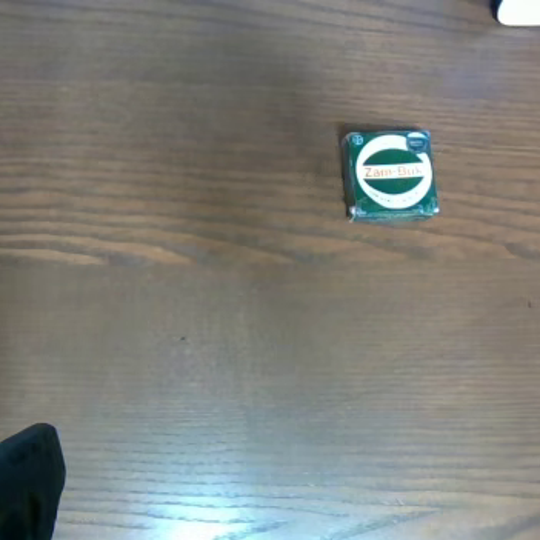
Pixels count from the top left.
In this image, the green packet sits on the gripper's right.
